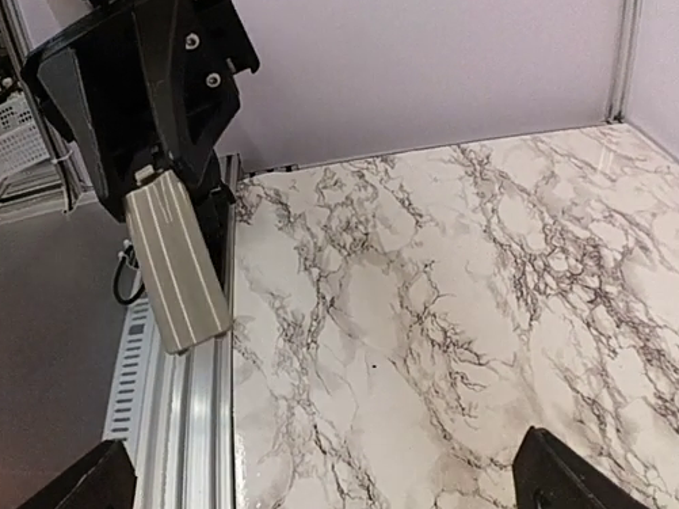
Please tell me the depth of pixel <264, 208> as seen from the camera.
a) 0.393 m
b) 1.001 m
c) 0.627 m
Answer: c) 0.627 m
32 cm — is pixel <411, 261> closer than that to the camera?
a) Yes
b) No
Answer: b) No
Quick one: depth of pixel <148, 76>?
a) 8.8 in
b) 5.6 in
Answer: b) 5.6 in
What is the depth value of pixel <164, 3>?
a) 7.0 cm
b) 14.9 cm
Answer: b) 14.9 cm
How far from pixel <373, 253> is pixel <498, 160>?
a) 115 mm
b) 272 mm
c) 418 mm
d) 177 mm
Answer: b) 272 mm
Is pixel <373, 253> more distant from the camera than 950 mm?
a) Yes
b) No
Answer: b) No
